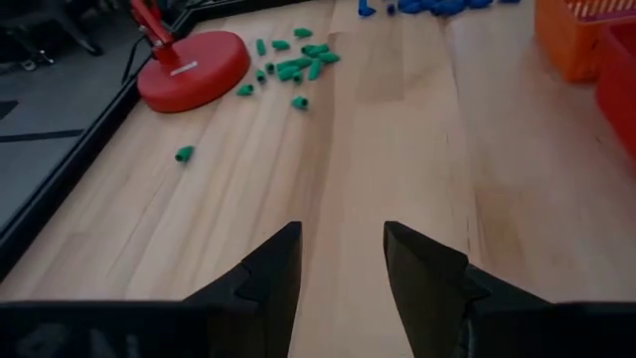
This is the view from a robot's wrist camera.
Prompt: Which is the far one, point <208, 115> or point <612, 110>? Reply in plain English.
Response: Point <208, 115> is the farther one.

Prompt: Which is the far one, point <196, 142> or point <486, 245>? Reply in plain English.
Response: Point <196, 142> is the farther one.

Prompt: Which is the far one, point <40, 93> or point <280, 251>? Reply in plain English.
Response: Point <40, 93> is the farther one.

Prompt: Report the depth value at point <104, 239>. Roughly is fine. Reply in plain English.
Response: It's 28 centimeters away.

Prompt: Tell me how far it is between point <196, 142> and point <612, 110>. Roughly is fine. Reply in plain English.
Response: It comes to 36 centimeters.

